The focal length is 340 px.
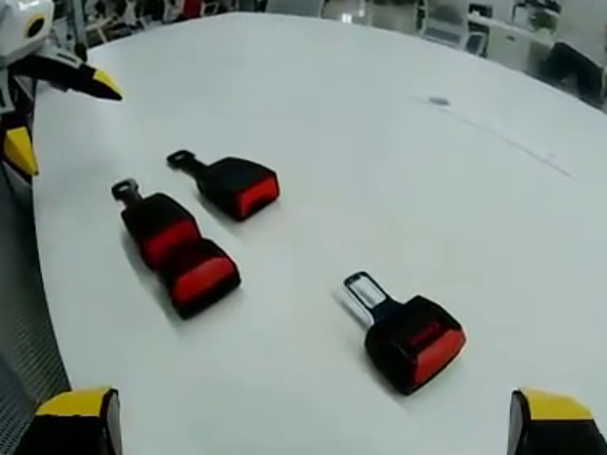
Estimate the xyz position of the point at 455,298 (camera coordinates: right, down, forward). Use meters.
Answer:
(0.121, 0.055, 0.251)

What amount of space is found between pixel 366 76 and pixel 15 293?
67.3 centimetres

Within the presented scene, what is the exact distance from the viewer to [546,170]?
1.440 feet

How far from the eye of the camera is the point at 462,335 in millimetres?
197

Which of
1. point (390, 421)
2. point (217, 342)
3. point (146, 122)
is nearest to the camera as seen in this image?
point (390, 421)

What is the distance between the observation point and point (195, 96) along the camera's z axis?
0.555 m

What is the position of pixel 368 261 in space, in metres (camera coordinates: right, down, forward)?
(0.054, 0.028, 0.281)

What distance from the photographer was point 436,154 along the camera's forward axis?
17.16 inches

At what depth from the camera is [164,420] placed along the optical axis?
17.5cm

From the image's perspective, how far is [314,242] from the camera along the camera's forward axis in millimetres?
298

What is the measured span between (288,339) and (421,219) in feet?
0.601

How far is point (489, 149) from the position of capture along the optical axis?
0.465 metres

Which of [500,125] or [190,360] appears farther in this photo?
[500,125]

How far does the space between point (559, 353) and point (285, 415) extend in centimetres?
21.8

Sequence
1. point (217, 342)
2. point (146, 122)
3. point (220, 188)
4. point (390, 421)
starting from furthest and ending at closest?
point (146, 122), point (220, 188), point (217, 342), point (390, 421)

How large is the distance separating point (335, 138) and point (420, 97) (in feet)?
0.841

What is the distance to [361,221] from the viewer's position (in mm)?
321

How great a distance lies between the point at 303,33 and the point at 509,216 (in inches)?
34.74

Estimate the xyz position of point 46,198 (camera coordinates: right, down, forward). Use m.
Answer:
(-0.331, -0.044, 0.353)

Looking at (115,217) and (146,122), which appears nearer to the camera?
(115,217)

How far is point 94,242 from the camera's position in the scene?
0.294 m

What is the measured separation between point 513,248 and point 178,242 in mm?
310

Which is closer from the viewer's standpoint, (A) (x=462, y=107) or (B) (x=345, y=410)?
(B) (x=345, y=410)
